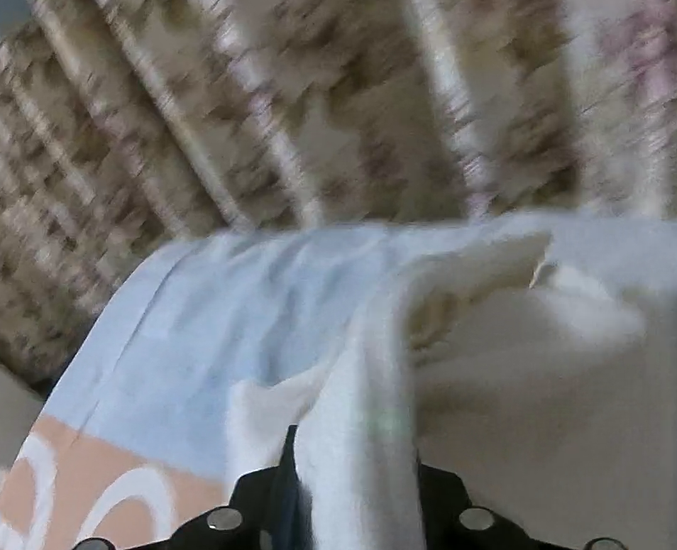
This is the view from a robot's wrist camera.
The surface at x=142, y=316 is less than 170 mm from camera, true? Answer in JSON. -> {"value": false}
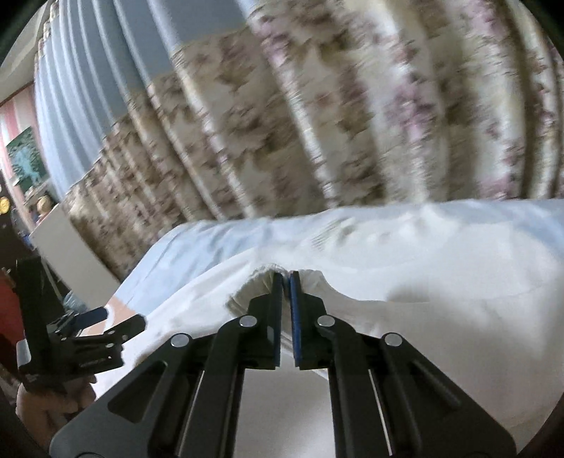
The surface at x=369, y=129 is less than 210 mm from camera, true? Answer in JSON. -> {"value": false}
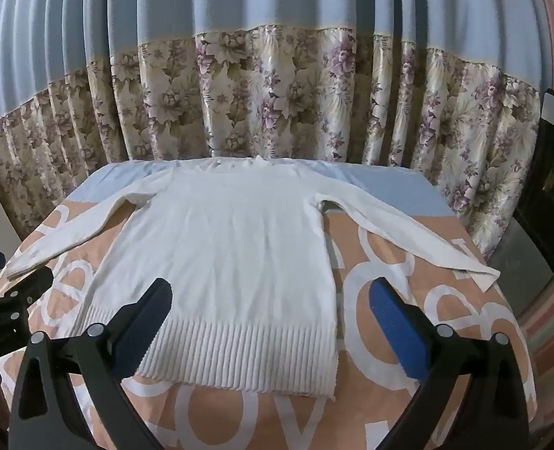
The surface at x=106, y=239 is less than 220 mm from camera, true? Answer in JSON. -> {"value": false}
